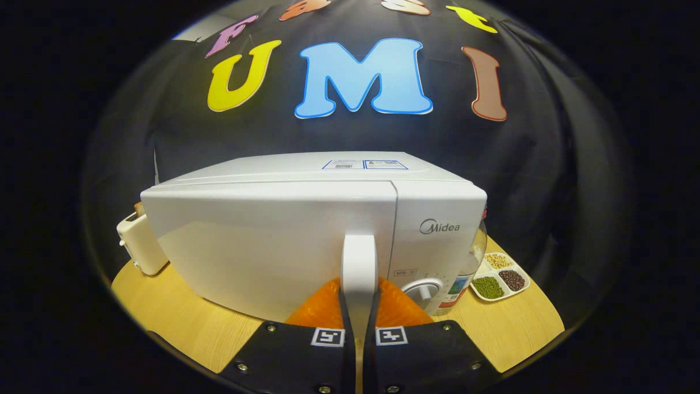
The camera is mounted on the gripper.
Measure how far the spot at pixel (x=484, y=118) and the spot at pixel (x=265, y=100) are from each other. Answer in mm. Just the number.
615
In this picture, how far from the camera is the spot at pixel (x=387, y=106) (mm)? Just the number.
407
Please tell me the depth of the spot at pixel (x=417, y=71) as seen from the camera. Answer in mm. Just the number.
355
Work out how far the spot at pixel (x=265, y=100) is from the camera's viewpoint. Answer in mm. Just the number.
442
